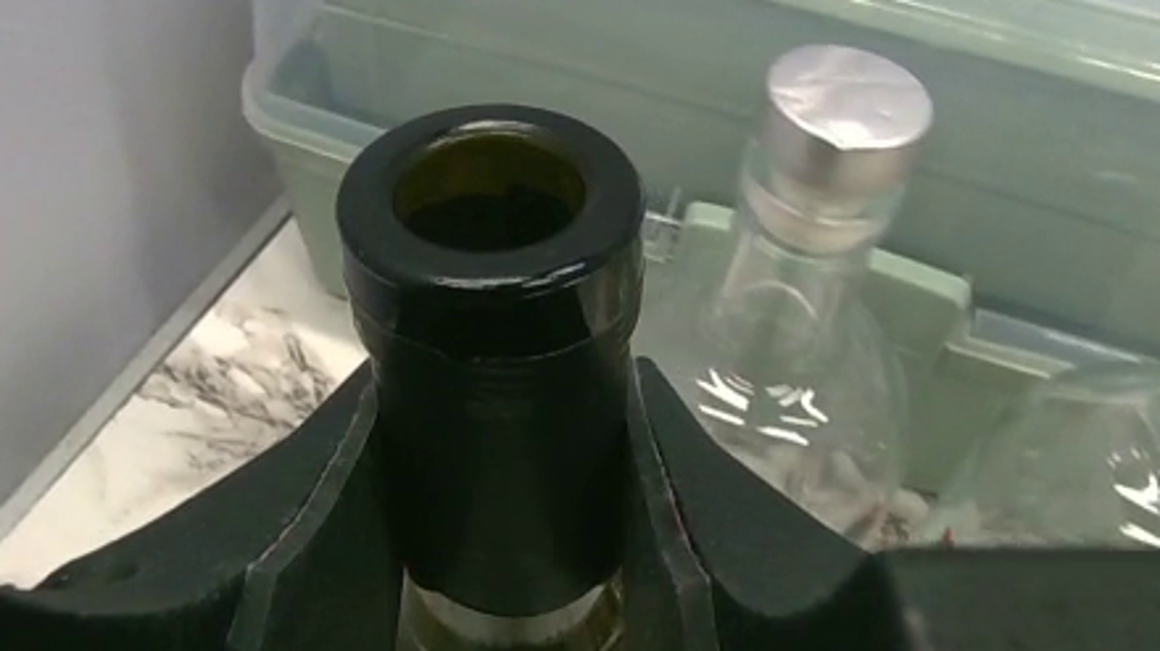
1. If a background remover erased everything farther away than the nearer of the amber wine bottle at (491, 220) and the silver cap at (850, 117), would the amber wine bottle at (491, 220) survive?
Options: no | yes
yes
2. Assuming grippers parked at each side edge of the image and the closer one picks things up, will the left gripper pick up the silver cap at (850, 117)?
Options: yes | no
no
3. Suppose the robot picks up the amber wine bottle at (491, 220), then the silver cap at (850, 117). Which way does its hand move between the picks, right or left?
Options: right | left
right
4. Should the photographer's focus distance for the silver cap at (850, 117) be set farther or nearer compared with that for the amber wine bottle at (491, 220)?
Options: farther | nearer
farther
